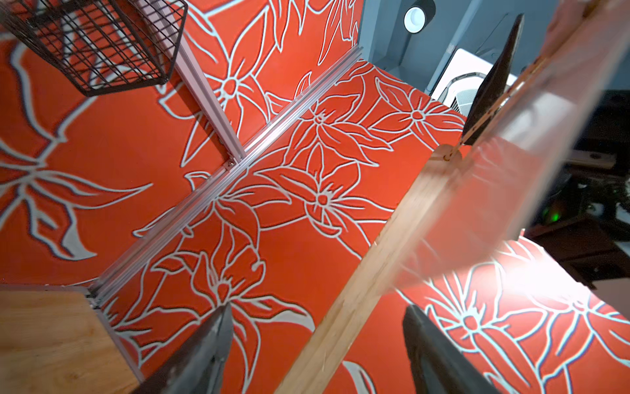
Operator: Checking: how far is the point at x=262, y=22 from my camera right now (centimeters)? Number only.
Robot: 43.4
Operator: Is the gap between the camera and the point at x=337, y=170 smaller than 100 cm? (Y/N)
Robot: Y
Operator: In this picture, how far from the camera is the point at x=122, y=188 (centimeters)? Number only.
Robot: 40.4
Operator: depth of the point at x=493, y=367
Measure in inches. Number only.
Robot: 17.2
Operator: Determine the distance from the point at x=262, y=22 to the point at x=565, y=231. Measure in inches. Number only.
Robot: 21.2
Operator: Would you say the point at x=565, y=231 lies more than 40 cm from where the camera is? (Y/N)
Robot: N
